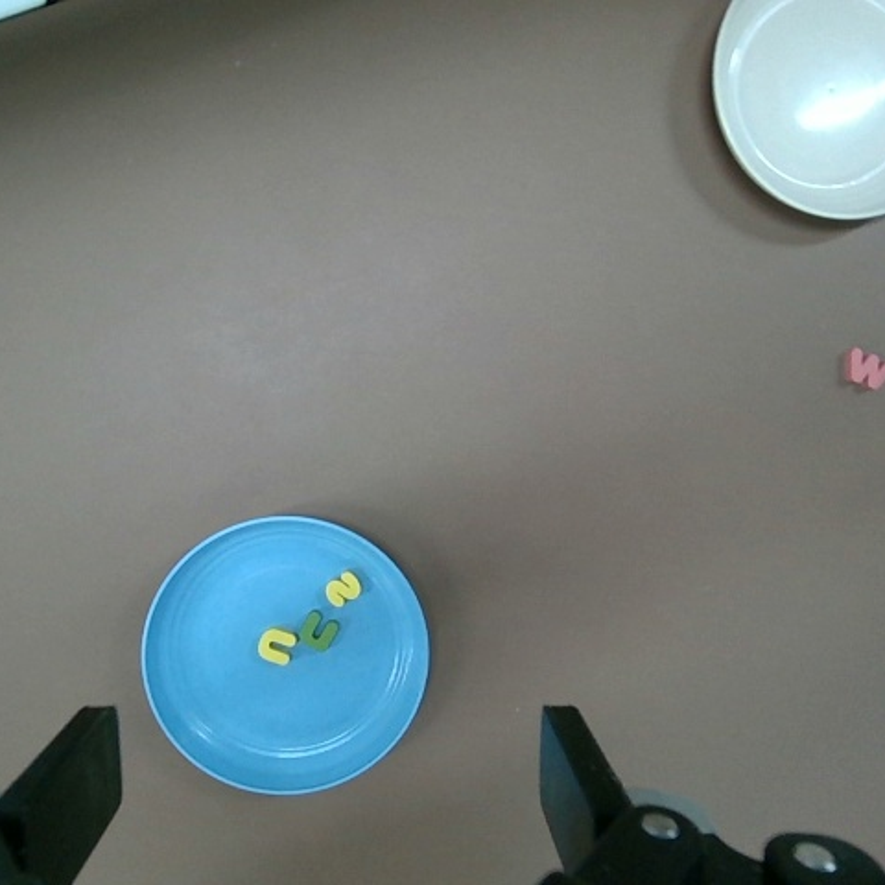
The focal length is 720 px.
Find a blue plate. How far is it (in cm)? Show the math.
Position in the image: (308, 723)
Endpoints: (142, 655), (428, 655)
Size in the image = 428 − 142 = 286 px
Physical size ≈ 19.8 cm
Depth = focal length × physical size ÷ size in the image = 720 × 19.8 ÷ 286 = 49.8 cm
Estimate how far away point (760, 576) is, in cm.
53.4
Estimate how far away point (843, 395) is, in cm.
52.9
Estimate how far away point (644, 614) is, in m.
0.530
